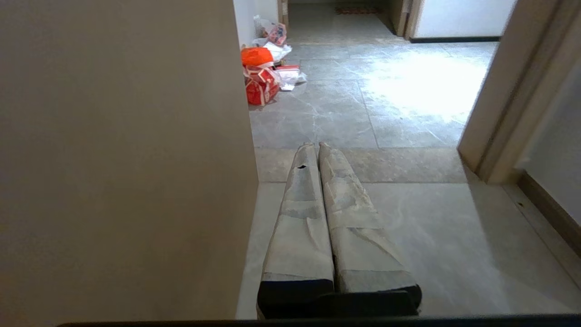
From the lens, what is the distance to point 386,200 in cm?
116.1

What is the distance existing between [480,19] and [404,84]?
1207 mm

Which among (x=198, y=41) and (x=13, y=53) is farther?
(x=198, y=41)

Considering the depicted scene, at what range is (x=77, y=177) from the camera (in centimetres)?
25.4

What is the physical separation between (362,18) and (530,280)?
126.21 inches

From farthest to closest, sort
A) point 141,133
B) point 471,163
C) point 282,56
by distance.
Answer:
point 282,56 > point 471,163 > point 141,133

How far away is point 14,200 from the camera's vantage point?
0.199m

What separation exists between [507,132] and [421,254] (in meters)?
0.559

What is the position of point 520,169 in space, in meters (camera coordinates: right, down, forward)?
(0.907, 0.007, 1.165)

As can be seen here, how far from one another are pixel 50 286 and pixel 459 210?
1.205 m

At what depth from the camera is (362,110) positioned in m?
1.721

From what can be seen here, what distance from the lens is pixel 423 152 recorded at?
1.393m

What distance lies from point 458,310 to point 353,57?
2032mm

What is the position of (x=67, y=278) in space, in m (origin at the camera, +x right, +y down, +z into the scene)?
(-0.186, 0.092, 0.245)

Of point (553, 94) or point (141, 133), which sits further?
point (553, 94)

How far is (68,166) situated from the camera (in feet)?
0.799

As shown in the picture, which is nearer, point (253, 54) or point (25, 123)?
point (25, 123)

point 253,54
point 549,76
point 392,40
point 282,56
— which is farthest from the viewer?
point 392,40

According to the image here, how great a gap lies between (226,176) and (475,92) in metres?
1.763

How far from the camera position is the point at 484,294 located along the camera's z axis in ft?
2.818

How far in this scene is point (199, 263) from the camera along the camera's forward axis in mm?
558

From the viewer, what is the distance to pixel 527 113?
1003 mm

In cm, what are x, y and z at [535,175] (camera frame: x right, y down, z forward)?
(92.6, 2.9, 111.6)
